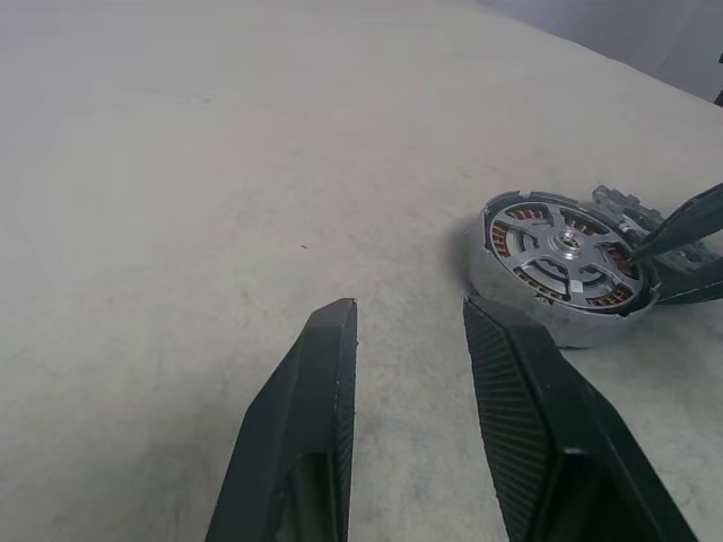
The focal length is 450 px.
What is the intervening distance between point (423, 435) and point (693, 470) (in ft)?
0.318

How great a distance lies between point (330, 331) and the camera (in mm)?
81

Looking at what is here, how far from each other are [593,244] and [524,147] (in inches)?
5.72

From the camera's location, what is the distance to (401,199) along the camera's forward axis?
0.245 metres

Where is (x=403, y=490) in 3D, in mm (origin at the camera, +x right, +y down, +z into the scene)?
(12, 65, 133)

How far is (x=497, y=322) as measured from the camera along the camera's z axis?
8.1 centimetres

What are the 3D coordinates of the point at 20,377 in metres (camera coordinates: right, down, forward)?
(-0.108, 0.033, 0.139)

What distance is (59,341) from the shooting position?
151 millimetres

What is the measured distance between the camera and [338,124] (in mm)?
296

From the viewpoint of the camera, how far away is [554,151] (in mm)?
327

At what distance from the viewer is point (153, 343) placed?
0.157 meters

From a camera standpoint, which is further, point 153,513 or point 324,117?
point 324,117

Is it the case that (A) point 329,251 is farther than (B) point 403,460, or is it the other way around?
(A) point 329,251

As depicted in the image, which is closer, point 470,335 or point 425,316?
point 470,335

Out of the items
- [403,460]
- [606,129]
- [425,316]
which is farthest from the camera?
[606,129]

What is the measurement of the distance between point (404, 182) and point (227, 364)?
0.150 meters

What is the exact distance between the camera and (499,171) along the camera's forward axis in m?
0.288

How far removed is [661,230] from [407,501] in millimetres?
157

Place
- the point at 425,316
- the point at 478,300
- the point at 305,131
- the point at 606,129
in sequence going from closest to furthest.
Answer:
1. the point at 478,300
2. the point at 425,316
3. the point at 305,131
4. the point at 606,129

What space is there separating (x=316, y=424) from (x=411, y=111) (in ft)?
1.008

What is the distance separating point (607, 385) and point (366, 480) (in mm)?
107

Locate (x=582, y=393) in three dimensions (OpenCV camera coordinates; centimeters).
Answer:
(3.3, 1.8, 6.6)

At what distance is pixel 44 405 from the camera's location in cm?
13.4
